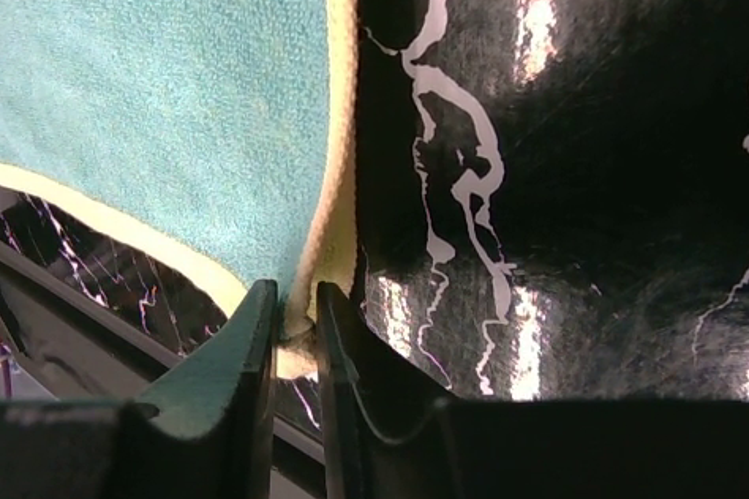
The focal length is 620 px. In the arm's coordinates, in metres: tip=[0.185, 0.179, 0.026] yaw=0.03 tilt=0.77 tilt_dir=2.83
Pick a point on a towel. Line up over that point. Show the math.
Towel: at (119, 5)
Spot straight below the gripper: (306, 286)
Error right in the picture ≈ -0.067 m
Error up in the picture ≈ 0.054 m
Picture right, in the arm's axes = (cos(yaw), sin(yaw)) = (cos(0.03), sin(0.03)) = (1.000, 0.030)
Picture up, in the arm's axes = (-sin(yaw), cos(yaw)) = (-0.030, 1.000)
Move = error right × picture right + error up × picture up = -0.067 × (1.000, 0.030) + 0.054 × (-0.030, 1.000) = (-0.069, 0.052) m
New position = tip + move = (0.185, 0.179) + (-0.069, 0.052) = (0.116, 0.231) m
Length of the move = √((-0.069)² + 0.052²) = 0.086 m
Lined up before moving (within 0.02 m)? 0.086 ≥ 0.02, so no
